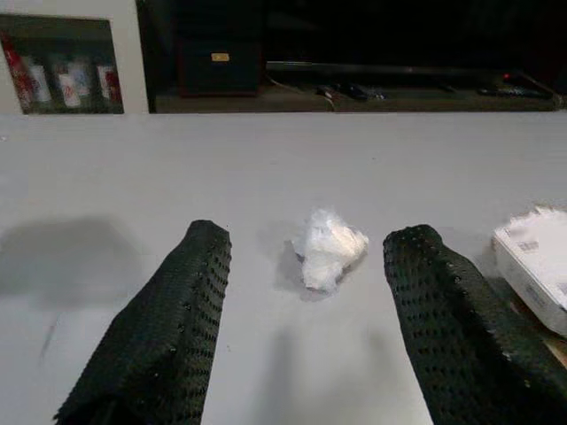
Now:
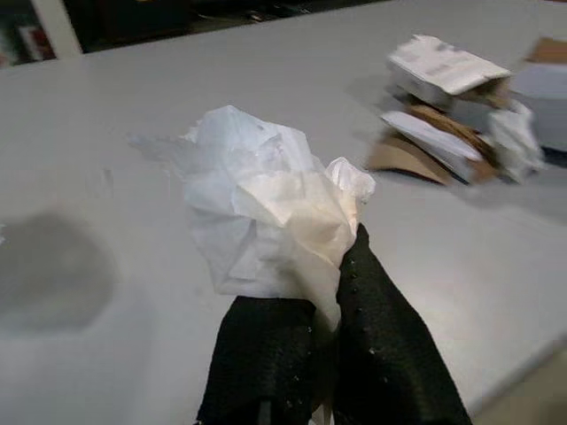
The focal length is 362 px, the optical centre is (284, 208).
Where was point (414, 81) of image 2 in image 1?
[532, 289]
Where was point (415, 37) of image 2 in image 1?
[537, 210]
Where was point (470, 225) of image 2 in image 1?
out of view
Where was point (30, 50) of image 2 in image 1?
[102, 87]
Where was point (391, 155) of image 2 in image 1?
out of view
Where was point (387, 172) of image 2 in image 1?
out of view
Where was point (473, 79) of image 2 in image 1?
out of view
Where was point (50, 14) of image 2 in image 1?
[128, 60]
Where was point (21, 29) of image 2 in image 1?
[99, 68]
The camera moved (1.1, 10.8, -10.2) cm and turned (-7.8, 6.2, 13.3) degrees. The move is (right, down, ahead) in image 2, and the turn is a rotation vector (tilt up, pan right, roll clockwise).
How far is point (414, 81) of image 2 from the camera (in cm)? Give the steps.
Match in image 1: (532, 289)
Lens distortion: small
Corrected for the turn = (532, 289) rotated by (7.8, -6.2, -13.3) degrees = (482, 185)
Shift in y = 185 - 81 = 104 px
Pixels from centre = 185 - 208 = -23 px
Depth = (focal length * move down - pixels from centre * move ahead) / shift = (362 * 10.8 - (-23) * (-10.2)) / 104 = (3909.6 - 234.6) / 104 = 3675 / 104 = 35.3 cm
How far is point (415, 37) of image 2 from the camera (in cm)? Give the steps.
Match in image 1: (537, 210)
Lens distortion: small
Corrected for the turn = (537, 210) rotated by (7.8, -6.2, -13.3) degrees = (475, 111)
Shift in y = 111 - 37 = 74 px
Pixels from centre = 111 - 208 = -97 px
Depth = (focal length * move down - pixels from centre * move ahead) / shift = (362 * 10.8 - (-97) * (-10.2)) / 74 = (3909.6 - 989.4) / 74 = 2920.2 / 74 = 39.5 cm
